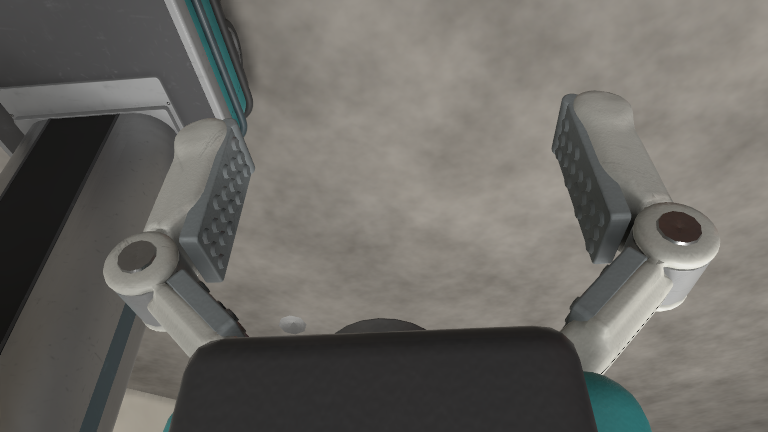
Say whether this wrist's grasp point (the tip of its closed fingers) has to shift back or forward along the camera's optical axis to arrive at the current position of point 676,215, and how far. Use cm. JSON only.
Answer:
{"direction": "back", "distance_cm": 3.3}

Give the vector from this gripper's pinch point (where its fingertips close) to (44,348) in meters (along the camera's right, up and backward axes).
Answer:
(-0.445, -0.192, -0.560)

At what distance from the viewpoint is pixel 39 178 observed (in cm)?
87.9

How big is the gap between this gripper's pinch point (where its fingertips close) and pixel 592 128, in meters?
0.041

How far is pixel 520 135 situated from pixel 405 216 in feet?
1.492

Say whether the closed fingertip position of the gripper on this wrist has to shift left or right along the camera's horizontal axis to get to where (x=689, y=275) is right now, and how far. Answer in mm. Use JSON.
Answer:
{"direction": "right", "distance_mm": 46}

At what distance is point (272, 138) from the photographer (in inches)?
55.41

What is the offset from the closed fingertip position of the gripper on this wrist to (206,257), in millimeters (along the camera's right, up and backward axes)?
(-37, -27, 20)

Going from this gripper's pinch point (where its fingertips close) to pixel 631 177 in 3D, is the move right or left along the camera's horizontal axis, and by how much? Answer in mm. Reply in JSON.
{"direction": "right", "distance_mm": 41}

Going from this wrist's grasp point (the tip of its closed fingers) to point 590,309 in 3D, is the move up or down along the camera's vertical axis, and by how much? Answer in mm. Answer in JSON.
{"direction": "down", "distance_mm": 34}

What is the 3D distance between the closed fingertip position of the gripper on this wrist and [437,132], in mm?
1296

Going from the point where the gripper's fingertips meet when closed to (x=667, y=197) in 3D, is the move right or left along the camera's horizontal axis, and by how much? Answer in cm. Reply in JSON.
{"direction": "right", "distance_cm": 4.6}

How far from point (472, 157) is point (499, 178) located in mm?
124

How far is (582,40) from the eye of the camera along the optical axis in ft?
3.865

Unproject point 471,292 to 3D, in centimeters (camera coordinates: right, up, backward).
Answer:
(34.0, -29.8, -202.5)

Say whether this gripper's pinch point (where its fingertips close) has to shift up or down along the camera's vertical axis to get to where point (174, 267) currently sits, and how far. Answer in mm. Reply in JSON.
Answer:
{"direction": "down", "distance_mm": 29}

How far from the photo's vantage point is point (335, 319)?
219.4 centimetres

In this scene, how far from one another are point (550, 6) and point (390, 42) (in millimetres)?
353

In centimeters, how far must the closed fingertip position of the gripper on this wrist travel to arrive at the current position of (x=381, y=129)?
128.1

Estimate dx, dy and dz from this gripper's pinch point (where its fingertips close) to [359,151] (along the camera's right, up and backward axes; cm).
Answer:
(-7.1, 15.9, -132.6)
